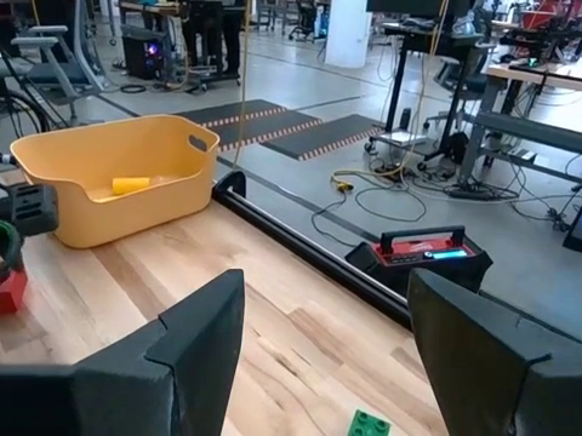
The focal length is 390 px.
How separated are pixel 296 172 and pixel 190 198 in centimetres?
248.5

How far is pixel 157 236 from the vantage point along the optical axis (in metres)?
0.60

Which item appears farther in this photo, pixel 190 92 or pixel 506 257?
pixel 190 92

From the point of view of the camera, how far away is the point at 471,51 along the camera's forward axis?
308.9 centimetres

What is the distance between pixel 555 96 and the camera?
10.816 feet

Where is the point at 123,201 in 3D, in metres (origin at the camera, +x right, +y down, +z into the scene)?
(-0.237, -0.023, 0.552)

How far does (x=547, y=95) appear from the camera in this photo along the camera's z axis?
3302 mm

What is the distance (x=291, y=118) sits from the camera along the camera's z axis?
4354 millimetres

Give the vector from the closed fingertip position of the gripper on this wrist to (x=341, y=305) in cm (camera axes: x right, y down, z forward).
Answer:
(5.5, 9.3, 39.5)

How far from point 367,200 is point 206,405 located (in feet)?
9.02

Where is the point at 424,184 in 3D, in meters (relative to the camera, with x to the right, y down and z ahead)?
(1.039, -0.259, 3.076)

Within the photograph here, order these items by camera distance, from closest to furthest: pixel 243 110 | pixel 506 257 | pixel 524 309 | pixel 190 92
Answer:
pixel 524 309, pixel 506 257, pixel 243 110, pixel 190 92

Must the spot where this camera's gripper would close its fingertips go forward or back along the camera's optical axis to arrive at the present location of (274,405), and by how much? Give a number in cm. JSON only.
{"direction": "forward", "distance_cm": 26.6}

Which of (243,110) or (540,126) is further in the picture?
(243,110)

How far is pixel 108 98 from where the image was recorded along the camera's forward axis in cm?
438.8

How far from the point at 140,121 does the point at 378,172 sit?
2706 millimetres

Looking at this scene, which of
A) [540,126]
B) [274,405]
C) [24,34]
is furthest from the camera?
[24,34]

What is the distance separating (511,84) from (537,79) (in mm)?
471

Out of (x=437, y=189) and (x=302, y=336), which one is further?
(x=437, y=189)

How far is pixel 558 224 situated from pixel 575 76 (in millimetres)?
945

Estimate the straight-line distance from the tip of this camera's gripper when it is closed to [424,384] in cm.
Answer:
36.3

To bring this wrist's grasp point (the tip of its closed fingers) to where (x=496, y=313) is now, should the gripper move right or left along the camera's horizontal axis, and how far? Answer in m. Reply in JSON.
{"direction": "right", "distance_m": 0.030}

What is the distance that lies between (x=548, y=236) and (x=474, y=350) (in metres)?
2.93

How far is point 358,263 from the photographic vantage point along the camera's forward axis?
1.45 m

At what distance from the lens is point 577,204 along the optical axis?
280.2 cm

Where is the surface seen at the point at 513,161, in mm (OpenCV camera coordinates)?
(1675, -425, 2976)

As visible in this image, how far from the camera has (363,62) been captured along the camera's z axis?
6057 mm
